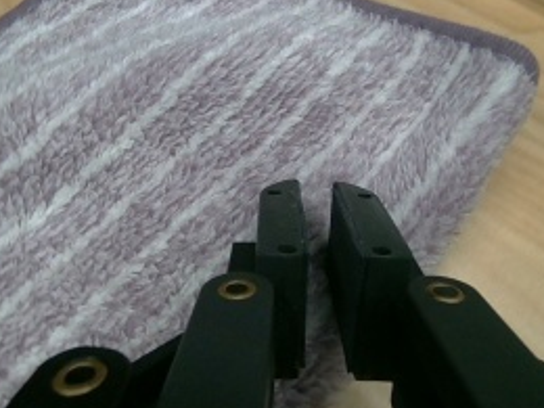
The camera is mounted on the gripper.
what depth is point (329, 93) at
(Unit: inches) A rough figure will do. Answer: That's 5 in.
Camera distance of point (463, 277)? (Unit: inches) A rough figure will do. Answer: Roughly 4 in.
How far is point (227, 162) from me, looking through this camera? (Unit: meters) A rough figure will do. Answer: It's about 0.11 m away.
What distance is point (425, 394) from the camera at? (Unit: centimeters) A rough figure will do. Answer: It's 6 cm away.
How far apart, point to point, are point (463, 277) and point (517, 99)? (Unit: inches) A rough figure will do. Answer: About 2 in apart.
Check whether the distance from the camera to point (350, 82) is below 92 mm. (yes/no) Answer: no
